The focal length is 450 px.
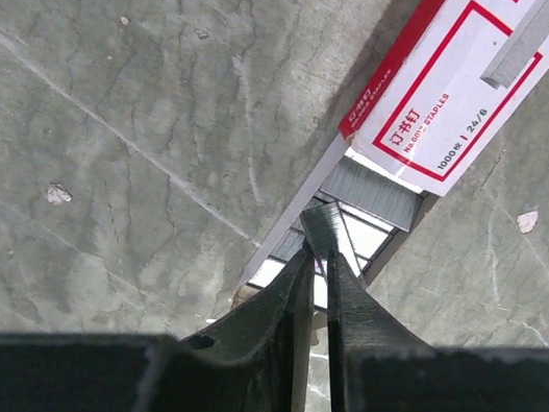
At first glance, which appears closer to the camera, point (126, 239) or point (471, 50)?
point (471, 50)

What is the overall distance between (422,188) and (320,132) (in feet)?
0.114

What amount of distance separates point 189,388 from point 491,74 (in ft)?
0.348

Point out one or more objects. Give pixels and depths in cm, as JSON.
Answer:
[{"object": "staple box", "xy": [466, 67], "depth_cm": 10.8}]

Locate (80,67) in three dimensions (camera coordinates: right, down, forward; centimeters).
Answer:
(-4.9, -3.5, 12.2)

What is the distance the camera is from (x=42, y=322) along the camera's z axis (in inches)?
6.59

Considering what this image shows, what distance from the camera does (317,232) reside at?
13.8 centimetres

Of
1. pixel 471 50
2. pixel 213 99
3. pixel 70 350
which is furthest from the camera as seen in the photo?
pixel 213 99

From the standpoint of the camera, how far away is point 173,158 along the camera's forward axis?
13.7cm

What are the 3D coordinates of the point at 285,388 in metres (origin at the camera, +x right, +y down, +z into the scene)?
(0.002, 0.033, 0.081)

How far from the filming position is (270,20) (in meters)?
0.118

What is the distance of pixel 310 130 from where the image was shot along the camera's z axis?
0.442 ft

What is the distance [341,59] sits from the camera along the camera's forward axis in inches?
4.89

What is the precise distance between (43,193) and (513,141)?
0.483 ft

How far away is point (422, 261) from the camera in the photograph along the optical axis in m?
0.166

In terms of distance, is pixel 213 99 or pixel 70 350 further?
pixel 213 99

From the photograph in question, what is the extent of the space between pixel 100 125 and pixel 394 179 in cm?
8.6

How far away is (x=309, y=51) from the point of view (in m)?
0.122
